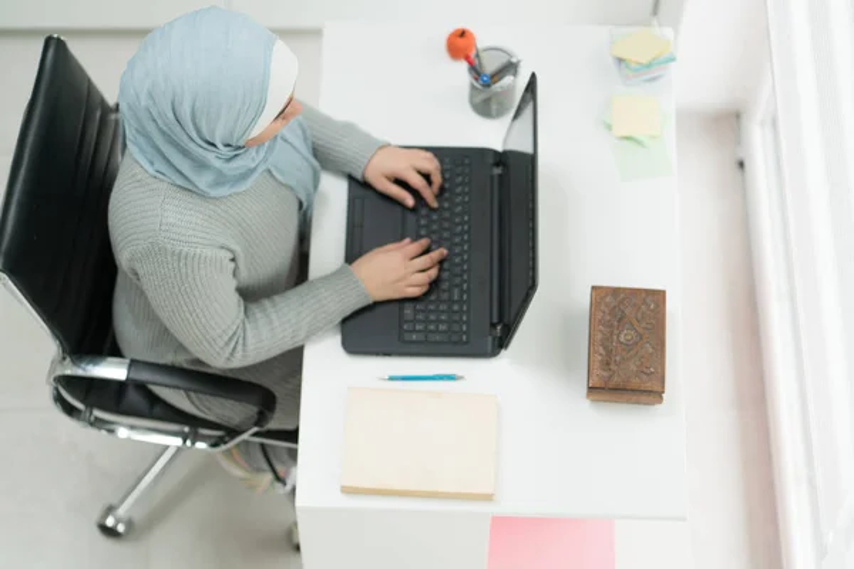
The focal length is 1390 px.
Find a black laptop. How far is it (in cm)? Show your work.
Pixel: (470, 242)
Edge pixels: (399, 353), (535, 77)
Size in the image = sqrt((535 - 399)^2 + (353 - 77)^2) = 308 px
Real size: about 53.5 cm
Depth = focal length * real size / size in the image = 1390 * 53.5 / 308 = 241.4 cm
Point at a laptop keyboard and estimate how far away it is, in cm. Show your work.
Pixel: (453, 270)
Edge pixels: (434, 342), (457, 158)
Size in the image = sqrt((457 - 434)^2 + (342 - 158)^2) = 185 px
Real size: about 32.3 cm
Depth = focal length * real size / size in the image = 1390 * 32.3 / 185 = 242.7 cm
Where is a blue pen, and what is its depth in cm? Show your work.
Pixel: (424, 377)
Edge pixels: (383, 379), (461, 377)
Size in the image = sqrt((461 - 383)^2 + (379 - 377)^2) = 78 px
Real size: about 13.3 cm
Depth = focal length * real size / size in the image = 1390 * 13.3 / 78 = 237.0 cm
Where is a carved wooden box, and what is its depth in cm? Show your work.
Pixel: (626, 346)
Edge pixels: (626, 401), (628, 289)
Size in the image = sqrt((628 - 626)^2 + (401 - 289)^2) = 112 px
Real size: about 18.7 cm
Depth = focal length * real size / size in the image = 1390 * 18.7 / 112 = 232.1 cm
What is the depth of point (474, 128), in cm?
256.3
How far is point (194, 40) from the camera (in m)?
2.097
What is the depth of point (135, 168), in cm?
222.2
